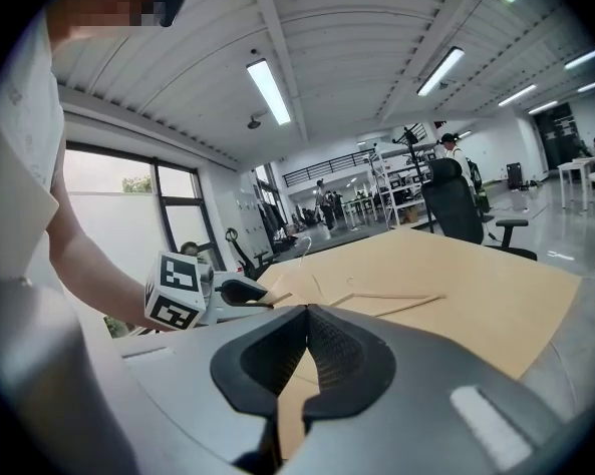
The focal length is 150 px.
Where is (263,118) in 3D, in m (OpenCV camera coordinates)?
(-0.619, -2.034, 2.158)

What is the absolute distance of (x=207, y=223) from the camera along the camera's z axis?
258.5 centimetres

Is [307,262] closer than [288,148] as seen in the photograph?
Yes

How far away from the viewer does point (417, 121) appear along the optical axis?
249.5 cm

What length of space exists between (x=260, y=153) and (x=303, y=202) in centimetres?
184.0

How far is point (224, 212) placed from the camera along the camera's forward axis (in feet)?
8.361

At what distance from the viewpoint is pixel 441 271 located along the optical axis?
13.25 inches

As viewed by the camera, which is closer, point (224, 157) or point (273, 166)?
point (224, 157)

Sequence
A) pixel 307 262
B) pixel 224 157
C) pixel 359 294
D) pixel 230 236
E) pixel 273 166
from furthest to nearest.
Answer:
pixel 273 166 > pixel 224 157 > pixel 230 236 > pixel 307 262 > pixel 359 294

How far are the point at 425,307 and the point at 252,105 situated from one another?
2.777 metres

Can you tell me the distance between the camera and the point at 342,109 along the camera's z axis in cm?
235.3

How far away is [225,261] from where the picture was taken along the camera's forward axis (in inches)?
106.71

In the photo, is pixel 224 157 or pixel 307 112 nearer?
pixel 307 112

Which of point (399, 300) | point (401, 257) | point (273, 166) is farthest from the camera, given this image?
point (273, 166)

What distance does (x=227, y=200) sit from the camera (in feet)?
8.168

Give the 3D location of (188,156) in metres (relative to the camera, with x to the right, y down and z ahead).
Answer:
(-1.841, -1.308, 2.034)

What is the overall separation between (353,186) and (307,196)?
1.393m

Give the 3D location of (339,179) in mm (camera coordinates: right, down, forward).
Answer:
(1209, -1666, 4075)

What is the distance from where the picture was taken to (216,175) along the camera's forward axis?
8.882ft

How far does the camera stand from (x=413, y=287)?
13.34 inches

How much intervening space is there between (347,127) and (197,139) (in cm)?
319.9

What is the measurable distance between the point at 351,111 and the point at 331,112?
488mm

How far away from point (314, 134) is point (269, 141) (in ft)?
3.548
